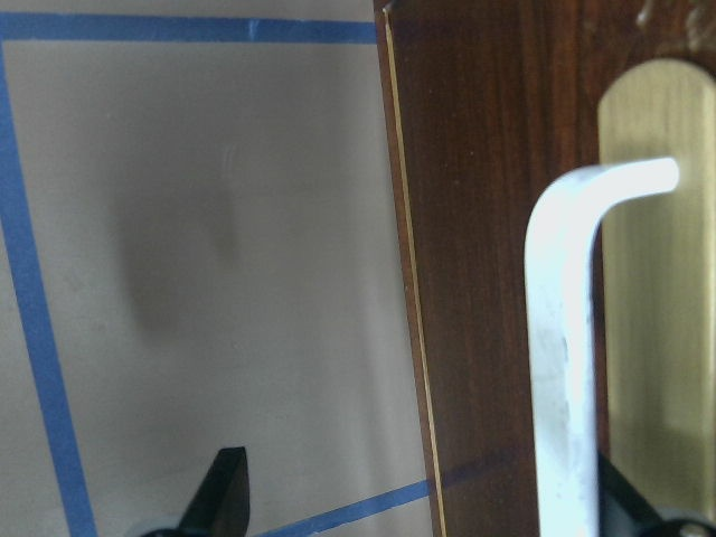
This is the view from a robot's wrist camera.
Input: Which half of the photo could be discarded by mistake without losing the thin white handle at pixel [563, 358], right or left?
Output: left
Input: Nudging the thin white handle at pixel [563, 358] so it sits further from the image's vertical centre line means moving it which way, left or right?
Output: right
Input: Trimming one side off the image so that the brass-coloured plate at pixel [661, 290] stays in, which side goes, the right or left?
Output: left
